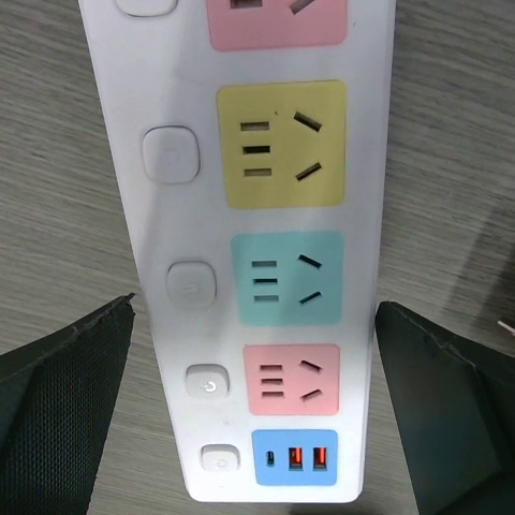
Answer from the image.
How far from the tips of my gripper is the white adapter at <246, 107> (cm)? 7.0 cm.
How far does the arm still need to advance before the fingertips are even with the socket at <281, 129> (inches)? 0.7 in.
